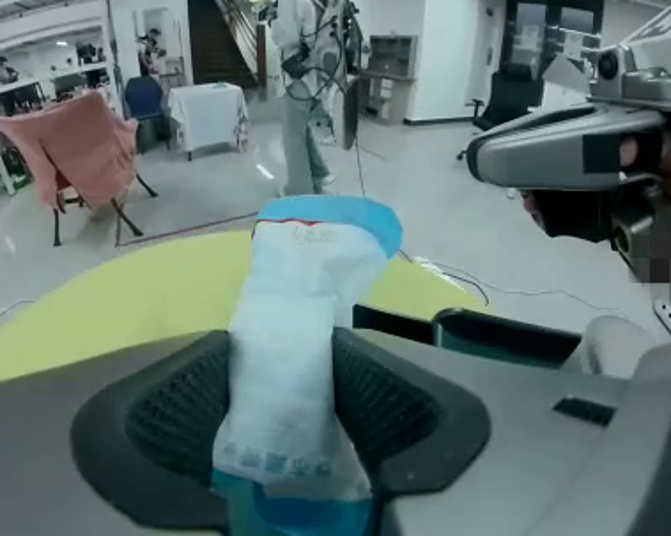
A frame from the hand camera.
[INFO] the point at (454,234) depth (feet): 6.0
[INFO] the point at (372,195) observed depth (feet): 7.0
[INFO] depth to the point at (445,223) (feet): 6.3
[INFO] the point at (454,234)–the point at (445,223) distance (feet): 0.4
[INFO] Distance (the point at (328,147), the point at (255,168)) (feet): 3.3
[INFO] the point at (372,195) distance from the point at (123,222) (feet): 6.2
